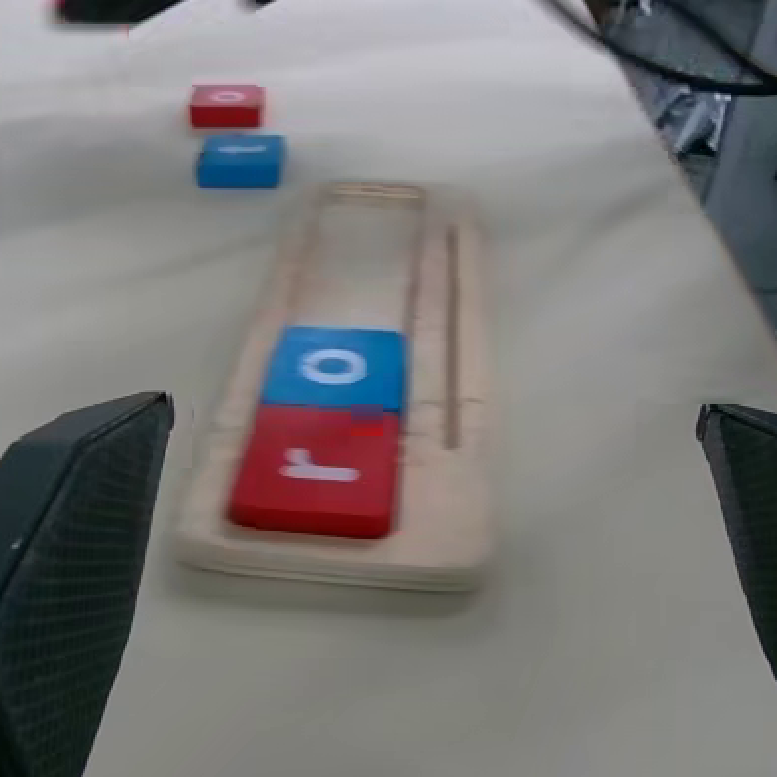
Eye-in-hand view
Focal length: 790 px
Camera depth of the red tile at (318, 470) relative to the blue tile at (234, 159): closer.
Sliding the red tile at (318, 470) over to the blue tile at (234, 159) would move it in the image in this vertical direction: up.
